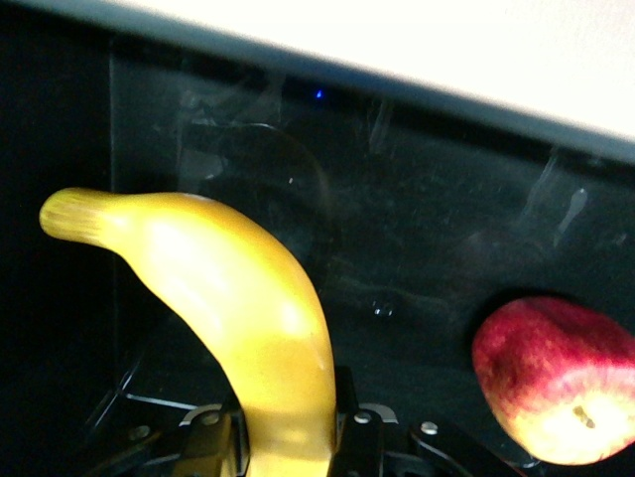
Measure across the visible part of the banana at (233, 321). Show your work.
Physical size ≈ 10.3 cm
Edge pixels: (128, 195), (333, 442)
Size in the image = √((333 - 128)² + (442 - 195)²) = 321 px
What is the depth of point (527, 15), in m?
0.150
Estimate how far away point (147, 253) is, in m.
0.115
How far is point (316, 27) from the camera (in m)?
0.153
